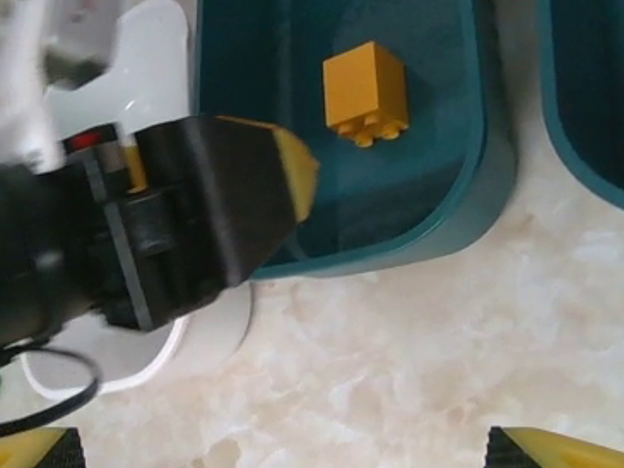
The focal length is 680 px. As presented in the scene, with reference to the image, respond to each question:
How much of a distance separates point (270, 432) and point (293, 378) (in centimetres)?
3.3

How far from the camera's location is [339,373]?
35.6 centimetres

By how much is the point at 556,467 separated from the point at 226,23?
14.24 inches

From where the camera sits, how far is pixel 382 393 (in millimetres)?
338

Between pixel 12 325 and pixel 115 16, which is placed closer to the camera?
pixel 12 325

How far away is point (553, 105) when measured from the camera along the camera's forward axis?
24.3cm

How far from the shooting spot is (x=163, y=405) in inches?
17.02

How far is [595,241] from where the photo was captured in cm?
29.0

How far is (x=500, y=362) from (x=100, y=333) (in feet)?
0.930

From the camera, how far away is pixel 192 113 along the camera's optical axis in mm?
371

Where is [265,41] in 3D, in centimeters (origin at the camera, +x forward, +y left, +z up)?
(41.9, 2.9, 12.1)

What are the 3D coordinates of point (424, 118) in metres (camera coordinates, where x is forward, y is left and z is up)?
(0.352, -0.059, 0.060)

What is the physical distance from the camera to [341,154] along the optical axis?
0.382 m

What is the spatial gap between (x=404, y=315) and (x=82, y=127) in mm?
301

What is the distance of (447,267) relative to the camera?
330 millimetres

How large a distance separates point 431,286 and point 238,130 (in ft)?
0.477

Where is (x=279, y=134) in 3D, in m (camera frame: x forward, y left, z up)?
(0.247, 0.012, 0.037)

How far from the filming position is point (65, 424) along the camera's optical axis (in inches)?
19.46

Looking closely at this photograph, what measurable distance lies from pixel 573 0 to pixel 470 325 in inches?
5.80

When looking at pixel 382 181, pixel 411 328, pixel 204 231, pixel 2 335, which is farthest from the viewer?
pixel 382 181

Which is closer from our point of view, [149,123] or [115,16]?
[115,16]

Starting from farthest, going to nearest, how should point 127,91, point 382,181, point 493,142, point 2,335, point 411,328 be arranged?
point 127,91 > point 382,181 > point 411,328 > point 493,142 > point 2,335

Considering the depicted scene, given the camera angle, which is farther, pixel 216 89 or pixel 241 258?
pixel 216 89
